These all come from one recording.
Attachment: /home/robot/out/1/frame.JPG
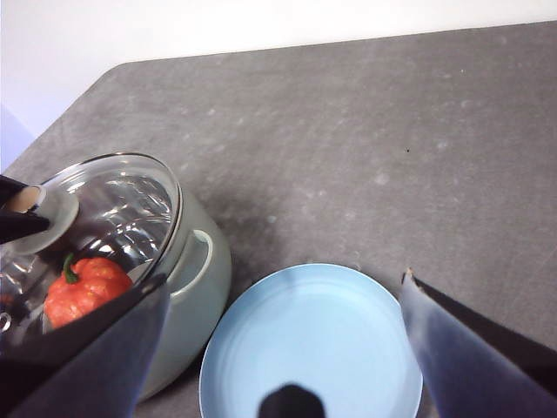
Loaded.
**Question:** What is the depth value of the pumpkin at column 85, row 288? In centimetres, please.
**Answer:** 37.1

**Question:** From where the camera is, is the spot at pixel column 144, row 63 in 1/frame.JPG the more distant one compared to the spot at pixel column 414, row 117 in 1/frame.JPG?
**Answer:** Yes.

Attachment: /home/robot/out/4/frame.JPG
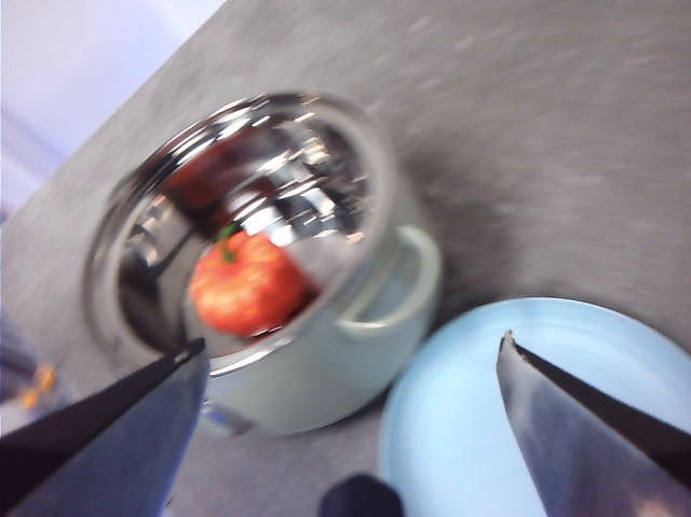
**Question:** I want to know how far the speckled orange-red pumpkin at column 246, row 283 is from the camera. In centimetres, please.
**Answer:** 33.4

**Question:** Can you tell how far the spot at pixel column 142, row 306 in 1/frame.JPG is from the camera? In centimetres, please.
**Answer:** 10.6

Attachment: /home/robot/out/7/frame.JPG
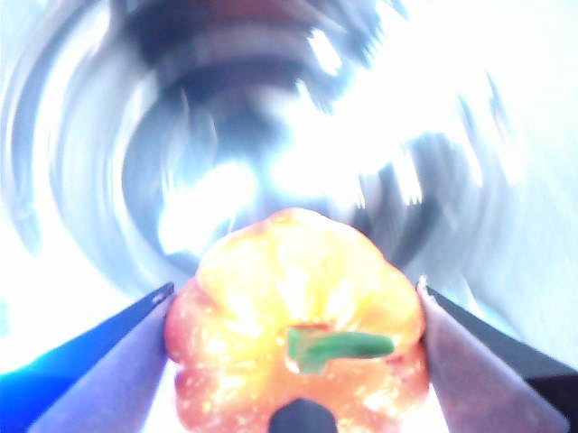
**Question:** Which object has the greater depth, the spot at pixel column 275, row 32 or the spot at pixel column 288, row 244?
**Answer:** spot at pixel column 275, row 32

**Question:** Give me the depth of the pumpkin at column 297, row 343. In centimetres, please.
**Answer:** 9.3

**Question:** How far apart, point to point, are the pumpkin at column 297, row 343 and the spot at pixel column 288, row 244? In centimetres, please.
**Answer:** 2.5

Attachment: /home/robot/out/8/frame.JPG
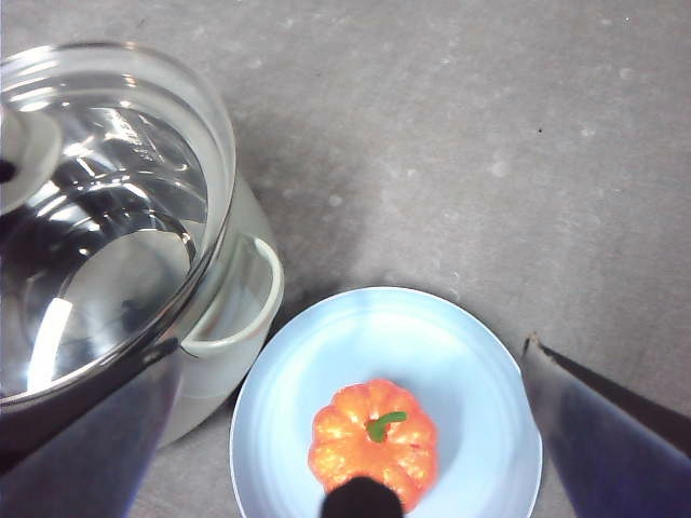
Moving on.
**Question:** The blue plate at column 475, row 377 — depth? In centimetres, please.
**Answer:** 34.4

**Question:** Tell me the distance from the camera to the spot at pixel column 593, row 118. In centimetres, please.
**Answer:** 43.9

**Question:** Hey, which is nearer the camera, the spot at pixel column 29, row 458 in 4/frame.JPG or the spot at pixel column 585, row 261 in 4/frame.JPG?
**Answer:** spot at pixel column 29, row 458 in 4/frame.JPG

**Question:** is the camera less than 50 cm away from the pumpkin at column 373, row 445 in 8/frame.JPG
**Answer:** Yes.

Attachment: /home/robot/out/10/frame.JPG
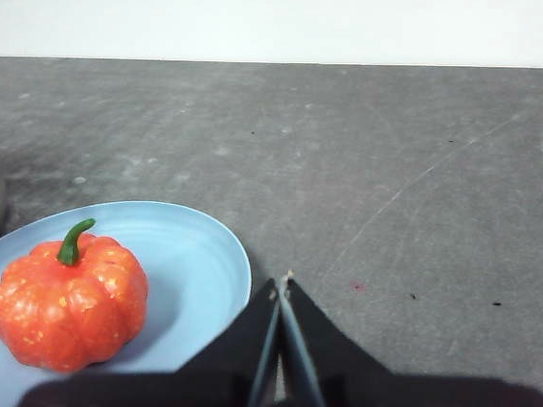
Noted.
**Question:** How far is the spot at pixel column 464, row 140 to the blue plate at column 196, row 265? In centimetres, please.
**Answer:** 33.1

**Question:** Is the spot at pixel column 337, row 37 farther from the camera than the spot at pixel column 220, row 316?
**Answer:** Yes.

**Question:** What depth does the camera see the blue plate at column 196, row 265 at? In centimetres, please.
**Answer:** 31.6

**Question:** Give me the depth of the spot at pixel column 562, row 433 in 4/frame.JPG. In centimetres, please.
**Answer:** 9.7

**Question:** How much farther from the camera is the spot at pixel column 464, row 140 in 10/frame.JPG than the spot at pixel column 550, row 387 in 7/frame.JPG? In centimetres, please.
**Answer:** 40.1

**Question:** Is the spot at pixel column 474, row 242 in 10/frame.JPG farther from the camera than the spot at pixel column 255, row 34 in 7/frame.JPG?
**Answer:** Yes.

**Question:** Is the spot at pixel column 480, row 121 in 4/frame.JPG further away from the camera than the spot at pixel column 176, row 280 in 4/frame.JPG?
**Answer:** Yes.

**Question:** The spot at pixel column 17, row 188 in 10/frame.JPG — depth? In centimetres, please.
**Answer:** 42.7

